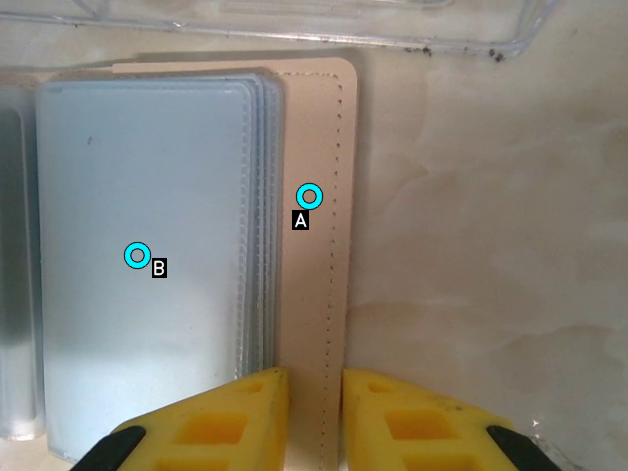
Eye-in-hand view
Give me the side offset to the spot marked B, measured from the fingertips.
Left: 4.2 cm

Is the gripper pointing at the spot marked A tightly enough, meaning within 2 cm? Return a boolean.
False

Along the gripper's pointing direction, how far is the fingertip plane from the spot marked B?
~1.2 cm

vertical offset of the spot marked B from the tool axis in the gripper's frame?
Up: 2.9 cm

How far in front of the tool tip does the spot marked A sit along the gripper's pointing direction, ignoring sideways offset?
~1.5 cm

